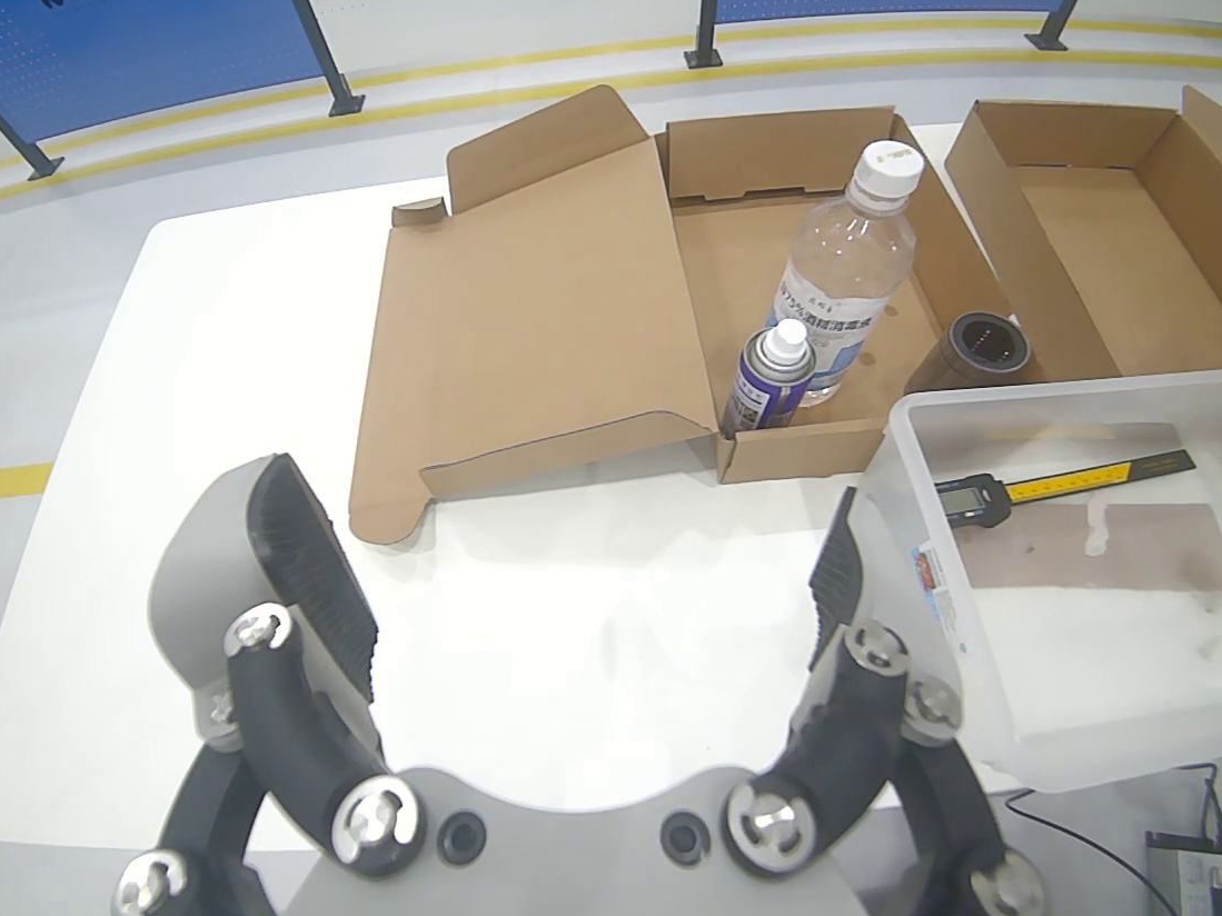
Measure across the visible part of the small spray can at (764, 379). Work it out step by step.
Real size ≈ 4.0 cm
Opposite edges: (738, 371), (804, 391)
Apparent size = √((804 − 738)² + (391 − 371)²) = 69 px
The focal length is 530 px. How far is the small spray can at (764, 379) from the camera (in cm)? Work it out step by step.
Distance from the camera = focal length × real size / apparent size = 530 × 4.0 / 69 = 30.7 cm
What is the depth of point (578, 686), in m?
0.332
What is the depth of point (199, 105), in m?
2.178
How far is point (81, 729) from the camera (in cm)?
34.5
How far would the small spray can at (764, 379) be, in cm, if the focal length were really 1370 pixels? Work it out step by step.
Distance from the camera = focal length × real size / apparent size = 1370 × 4.0 / 69 = 79.4 cm
